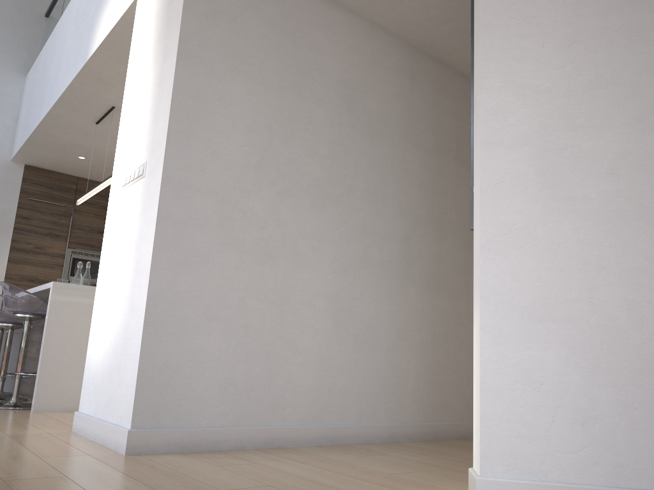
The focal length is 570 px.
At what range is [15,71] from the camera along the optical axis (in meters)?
6.67

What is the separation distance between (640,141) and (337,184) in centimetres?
164

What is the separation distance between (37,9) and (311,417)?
652cm

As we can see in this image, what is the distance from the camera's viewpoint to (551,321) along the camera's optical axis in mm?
1762

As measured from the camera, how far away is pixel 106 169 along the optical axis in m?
6.62

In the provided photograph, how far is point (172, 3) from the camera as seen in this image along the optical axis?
284cm

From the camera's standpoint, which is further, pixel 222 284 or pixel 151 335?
pixel 222 284

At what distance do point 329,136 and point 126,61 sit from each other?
6.32 ft

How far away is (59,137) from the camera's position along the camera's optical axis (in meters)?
5.72

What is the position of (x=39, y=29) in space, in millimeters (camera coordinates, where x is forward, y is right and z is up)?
(6909, -3502, 2629)

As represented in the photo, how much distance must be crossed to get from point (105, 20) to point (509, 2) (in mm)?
3022

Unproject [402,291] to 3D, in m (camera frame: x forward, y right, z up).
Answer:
(3.38, 0.45, -0.28)

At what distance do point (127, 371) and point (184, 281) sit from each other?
0.45 meters

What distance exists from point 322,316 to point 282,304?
0.26m

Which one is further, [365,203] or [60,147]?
[60,147]

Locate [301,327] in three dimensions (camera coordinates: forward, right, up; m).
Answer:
(2.89, -0.13, -0.42)

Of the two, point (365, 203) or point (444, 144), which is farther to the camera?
point (444, 144)

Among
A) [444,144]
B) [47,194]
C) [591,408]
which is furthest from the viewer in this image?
[47,194]

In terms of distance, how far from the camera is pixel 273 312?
2802 mm

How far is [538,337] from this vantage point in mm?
1756

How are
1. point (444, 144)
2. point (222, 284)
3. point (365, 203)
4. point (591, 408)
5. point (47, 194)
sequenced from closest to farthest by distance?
point (591, 408) → point (222, 284) → point (365, 203) → point (444, 144) → point (47, 194)

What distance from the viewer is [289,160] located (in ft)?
9.79

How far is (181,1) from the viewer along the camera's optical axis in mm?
2739
